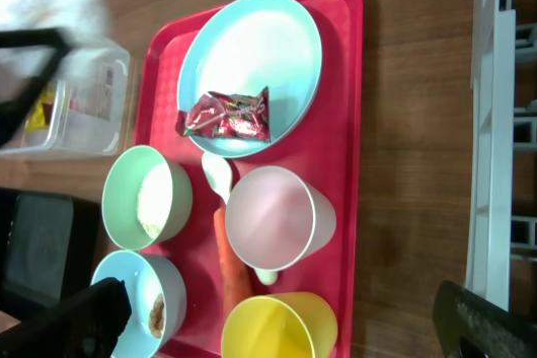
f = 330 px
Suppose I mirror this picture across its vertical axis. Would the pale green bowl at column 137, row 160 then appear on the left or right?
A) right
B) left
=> A
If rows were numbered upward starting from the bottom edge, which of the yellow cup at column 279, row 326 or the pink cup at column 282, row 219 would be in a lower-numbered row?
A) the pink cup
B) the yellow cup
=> B
